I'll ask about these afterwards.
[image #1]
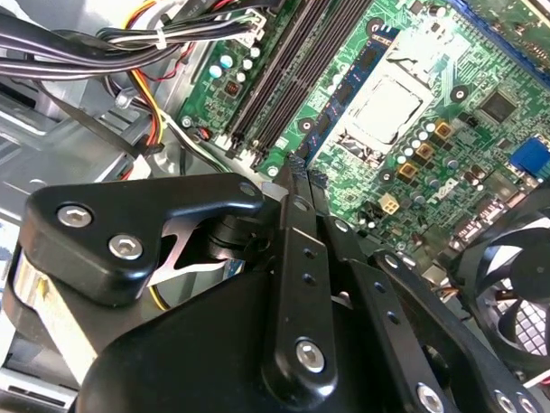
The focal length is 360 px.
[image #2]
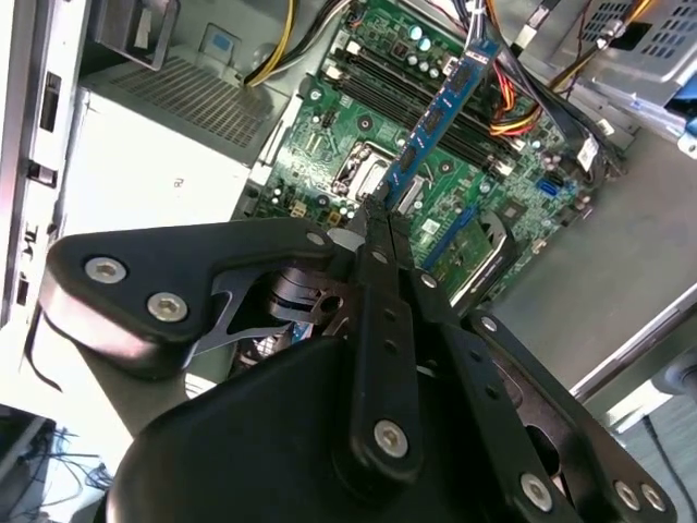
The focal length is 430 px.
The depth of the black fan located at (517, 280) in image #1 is 209 mm.
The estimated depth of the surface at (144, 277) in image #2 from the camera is 76 mm.
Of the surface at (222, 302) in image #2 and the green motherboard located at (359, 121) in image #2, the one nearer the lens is the surface at (222, 302) in image #2.
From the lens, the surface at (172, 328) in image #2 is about 70 mm away.
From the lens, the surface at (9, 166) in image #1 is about 142 mm away.
